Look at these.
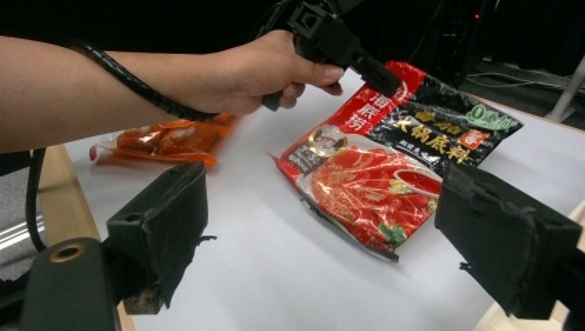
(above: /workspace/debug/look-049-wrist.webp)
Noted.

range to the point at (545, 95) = 1.62 metres
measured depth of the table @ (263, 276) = 0.25 metres
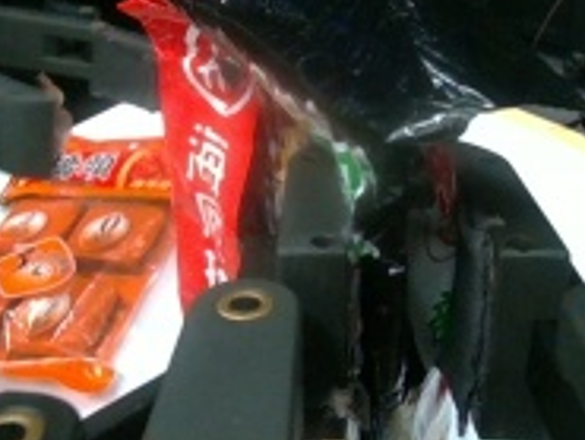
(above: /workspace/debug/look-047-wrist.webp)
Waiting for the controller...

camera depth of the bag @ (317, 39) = 0.09 metres
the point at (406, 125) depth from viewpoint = 0.08 metres
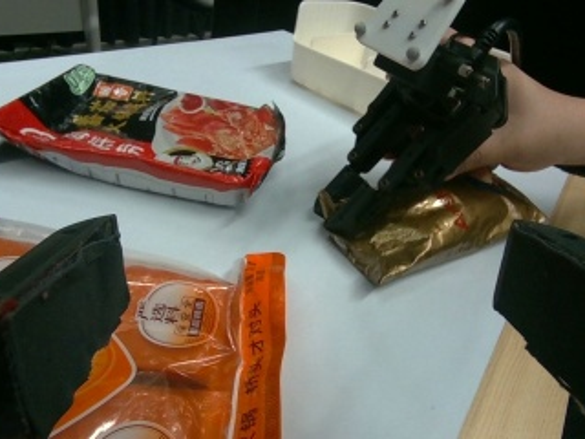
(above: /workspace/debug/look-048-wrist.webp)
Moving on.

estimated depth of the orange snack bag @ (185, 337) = 0.17 metres
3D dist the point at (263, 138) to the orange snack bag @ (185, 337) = 0.18 metres
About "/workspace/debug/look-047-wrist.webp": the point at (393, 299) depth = 0.09 metres
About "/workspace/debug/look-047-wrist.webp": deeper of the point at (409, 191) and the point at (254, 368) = the point at (409, 191)
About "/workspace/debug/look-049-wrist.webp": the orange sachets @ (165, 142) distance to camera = 0.37 metres
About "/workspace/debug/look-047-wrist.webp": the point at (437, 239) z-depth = 0.09 metres
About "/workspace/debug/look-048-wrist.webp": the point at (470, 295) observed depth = 0.27 metres
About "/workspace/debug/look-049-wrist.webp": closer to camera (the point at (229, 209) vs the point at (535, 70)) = the point at (229, 209)
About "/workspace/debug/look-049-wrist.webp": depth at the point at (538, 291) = 0.07 metres
